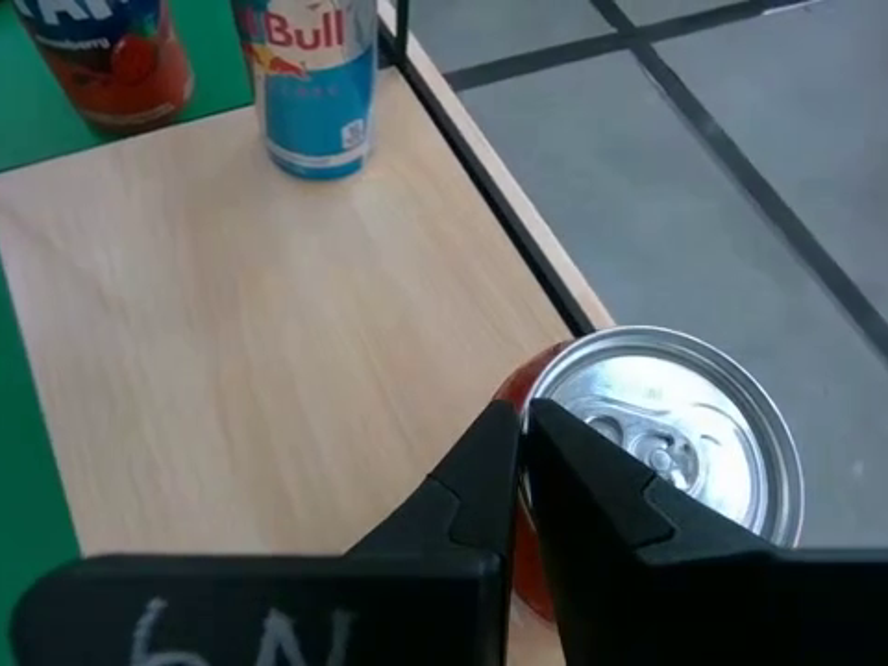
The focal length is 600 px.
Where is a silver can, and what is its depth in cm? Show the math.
Pixel: (641, 380)
Edge pixels: (574, 342), (802, 483)
Apparent size = sqrt((802 - 574)^2 + (483 - 342)^2) = 268 px
True size: about 5.2 cm
Distance from the camera = focal length * true size / apparent size = 600 * 5.2 / 268 = 11.6 cm
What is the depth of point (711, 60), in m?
1.701
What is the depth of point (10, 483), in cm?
24.5
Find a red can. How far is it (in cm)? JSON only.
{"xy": [106, 39], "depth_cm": 27.5}
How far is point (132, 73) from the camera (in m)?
0.295
